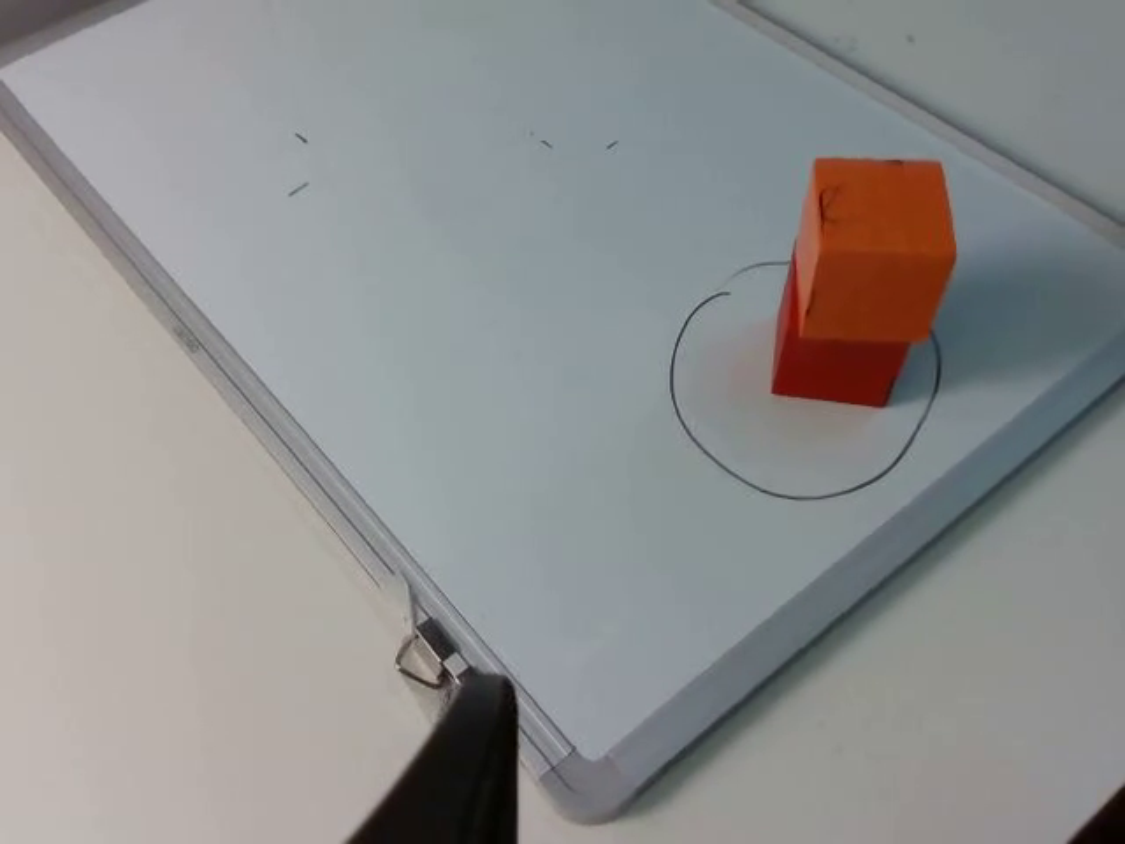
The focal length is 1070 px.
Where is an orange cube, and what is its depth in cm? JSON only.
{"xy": [876, 247], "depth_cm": 39.7}
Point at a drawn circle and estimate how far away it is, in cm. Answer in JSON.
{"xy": [795, 449], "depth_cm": 46.6}
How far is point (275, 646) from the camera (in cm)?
42.4
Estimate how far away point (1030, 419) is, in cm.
47.4
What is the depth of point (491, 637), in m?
0.417
